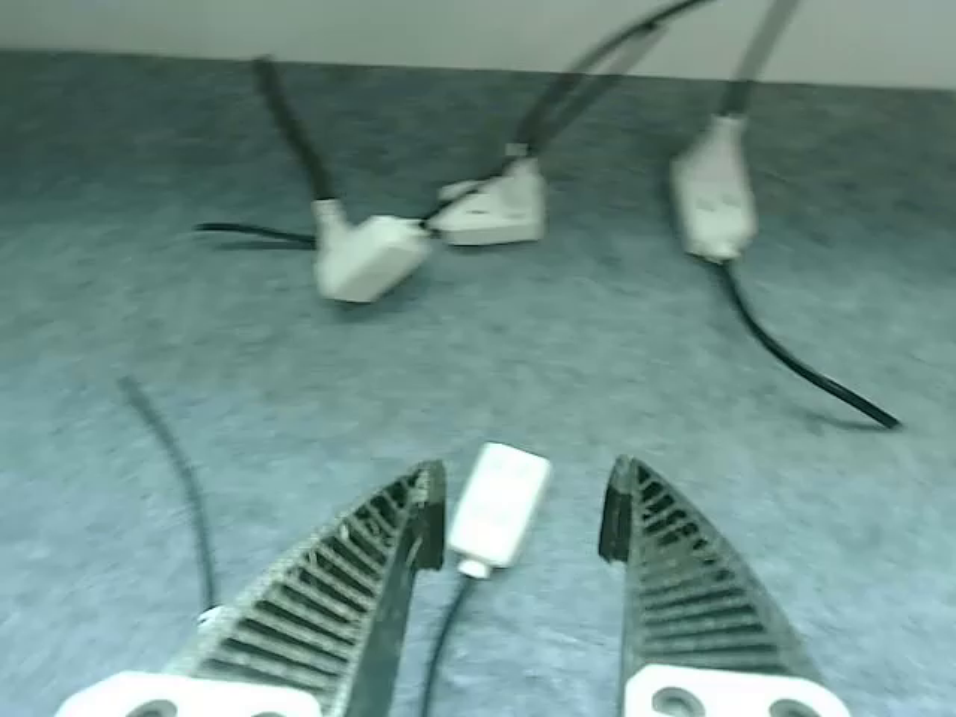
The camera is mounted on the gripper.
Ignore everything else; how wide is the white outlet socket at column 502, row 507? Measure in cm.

Just about 3.4 centimetres.

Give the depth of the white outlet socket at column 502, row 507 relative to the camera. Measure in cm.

Somewhere near 30.0 centimetres.

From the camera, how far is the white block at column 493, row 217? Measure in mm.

About 354 millimetres.

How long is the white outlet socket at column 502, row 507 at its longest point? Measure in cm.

6.1 centimetres.

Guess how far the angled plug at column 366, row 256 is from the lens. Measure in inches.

Roughly 13.4 inches.

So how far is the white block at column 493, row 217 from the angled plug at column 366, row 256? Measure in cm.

Roughly 6.9 centimetres in a straight line.

